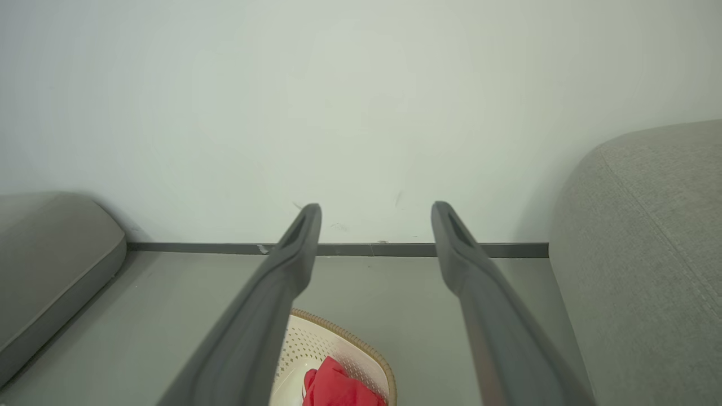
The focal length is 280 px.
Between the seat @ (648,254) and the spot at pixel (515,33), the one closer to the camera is the seat @ (648,254).
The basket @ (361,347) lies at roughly 40.0 cm from the camera.
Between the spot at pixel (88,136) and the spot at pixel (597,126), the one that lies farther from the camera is the spot at pixel (88,136).
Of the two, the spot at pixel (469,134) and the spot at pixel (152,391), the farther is the spot at pixel (152,391).
